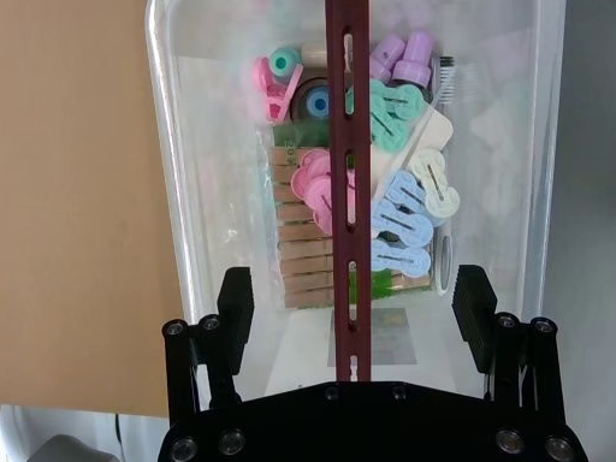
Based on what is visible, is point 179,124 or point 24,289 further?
point 24,289

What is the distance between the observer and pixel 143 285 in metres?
0.486

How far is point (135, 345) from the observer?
50.7 cm

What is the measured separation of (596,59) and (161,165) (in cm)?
84.4

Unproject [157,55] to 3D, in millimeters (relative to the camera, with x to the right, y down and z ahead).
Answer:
(-77, -89, 243)

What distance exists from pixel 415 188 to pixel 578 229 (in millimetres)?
764

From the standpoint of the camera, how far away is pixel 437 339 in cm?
35.9

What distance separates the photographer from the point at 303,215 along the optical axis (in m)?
0.378

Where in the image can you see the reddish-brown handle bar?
[348, 124]

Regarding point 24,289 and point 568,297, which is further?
point 568,297

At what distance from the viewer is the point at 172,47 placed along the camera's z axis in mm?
245

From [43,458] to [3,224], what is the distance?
0.282 metres

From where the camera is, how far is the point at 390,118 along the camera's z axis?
13.80 inches

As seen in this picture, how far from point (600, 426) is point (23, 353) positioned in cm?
117.6

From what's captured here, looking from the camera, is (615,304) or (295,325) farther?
(615,304)

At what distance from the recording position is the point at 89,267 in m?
0.487

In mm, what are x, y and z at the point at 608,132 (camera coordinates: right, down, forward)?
(591, -193, 905)

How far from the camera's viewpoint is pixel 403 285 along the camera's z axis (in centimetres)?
39.6
